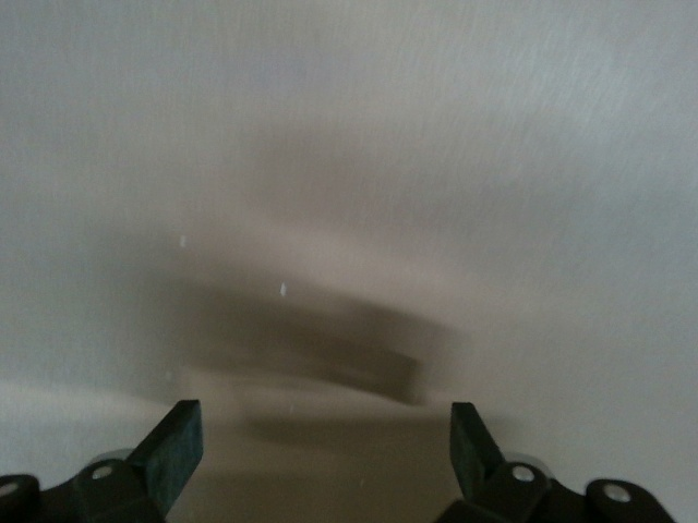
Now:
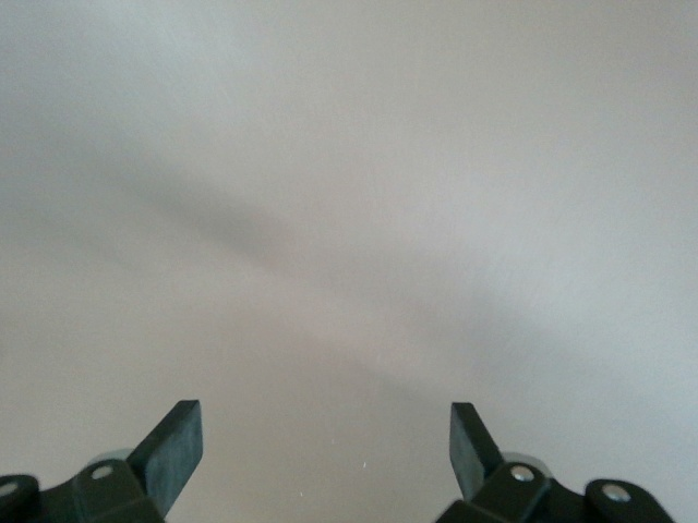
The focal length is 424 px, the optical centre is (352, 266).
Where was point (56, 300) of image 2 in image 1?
out of view
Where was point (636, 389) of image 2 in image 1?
out of view
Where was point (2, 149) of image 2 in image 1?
out of view
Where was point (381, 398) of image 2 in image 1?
[265, 110]
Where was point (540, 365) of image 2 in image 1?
out of view
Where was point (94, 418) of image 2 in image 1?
out of view
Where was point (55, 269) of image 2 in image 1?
out of view
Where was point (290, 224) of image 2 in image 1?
out of view
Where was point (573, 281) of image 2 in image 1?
out of view
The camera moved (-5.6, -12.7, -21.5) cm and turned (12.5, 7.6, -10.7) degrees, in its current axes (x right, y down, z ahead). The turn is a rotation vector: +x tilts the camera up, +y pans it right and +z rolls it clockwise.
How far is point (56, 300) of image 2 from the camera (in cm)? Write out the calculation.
Same point in image 1: out of view, so can't triangulate
Depth ≈ 29.5 cm
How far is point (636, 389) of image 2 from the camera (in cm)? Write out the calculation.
Same point in image 1: out of view, so can't triangulate
Depth ≈ 35.1 cm
